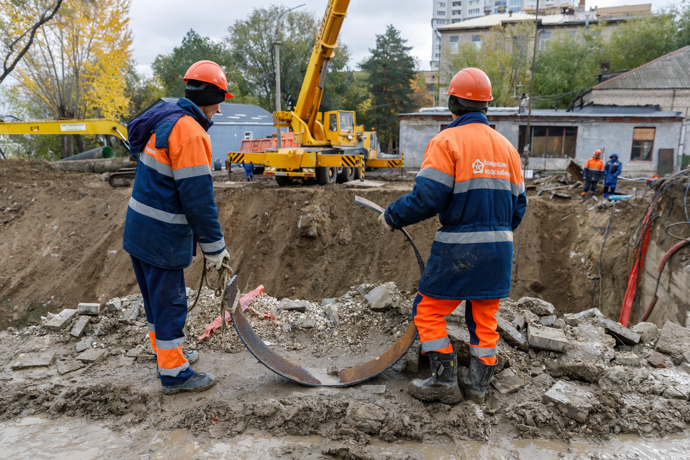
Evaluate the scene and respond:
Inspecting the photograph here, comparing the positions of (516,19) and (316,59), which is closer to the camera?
(316,59)

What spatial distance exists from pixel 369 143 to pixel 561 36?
1061 inches

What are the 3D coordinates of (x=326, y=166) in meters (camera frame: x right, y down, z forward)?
(-0.52, -1.79, 11.42)

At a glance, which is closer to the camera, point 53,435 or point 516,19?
point 53,435

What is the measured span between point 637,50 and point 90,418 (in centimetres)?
4128

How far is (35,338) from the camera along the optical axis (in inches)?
140

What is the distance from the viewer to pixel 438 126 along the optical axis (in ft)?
61.4

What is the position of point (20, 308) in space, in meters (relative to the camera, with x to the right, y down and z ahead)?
(-6.41, 1.55, 7.98)

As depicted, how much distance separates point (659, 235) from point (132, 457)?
6.81m

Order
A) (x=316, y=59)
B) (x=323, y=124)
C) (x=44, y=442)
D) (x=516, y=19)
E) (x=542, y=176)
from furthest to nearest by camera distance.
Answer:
(x=516, y=19)
(x=542, y=176)
(x=323, y=124)
(x=316, y=59)
(x=44, y=442)

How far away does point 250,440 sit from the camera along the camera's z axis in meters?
2.29

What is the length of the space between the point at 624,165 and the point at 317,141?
561 inches

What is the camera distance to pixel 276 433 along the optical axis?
2340 mm

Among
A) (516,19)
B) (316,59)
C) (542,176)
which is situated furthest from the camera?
(516,19)

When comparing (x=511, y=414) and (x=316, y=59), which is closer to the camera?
(x=511, y=414)

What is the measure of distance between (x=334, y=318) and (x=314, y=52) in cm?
929

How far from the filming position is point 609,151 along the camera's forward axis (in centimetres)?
1780

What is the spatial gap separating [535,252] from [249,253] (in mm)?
6265

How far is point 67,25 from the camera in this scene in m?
16.7

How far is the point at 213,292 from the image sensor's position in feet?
14.7

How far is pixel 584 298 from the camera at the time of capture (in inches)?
295

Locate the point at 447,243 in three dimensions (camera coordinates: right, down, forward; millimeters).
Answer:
(607, 81, 2383)

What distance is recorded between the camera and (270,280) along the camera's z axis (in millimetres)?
8539
